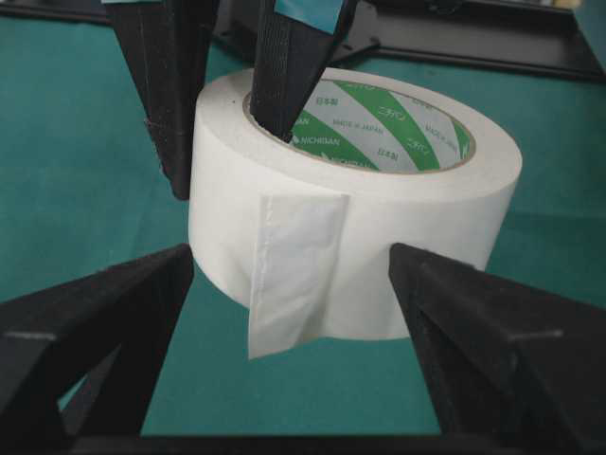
<question>For the spot at [342, 131] and the spot at [137, 45], whose distance to the camera is larger?</question>
<answer>the spot at [342, 131]</answer>
<question>Tell me the distance from the camera to the spot at [219, 219].</question>
<answer>about 6.7 inches</answer>
<question>Need the camera-distance difference: the spot at [370, 382] minus the spot at [174, 68].</question>
<answer>about 7.9 inches</answer>
<question>Let me know the depth of the spot at [134, 277].</question>
<answer>about 4.7 inches</answer>
<question>Checking: how far is the spot at [452, 49] from my camera right now?</question>
<answer>about 29.6 inches</answer>
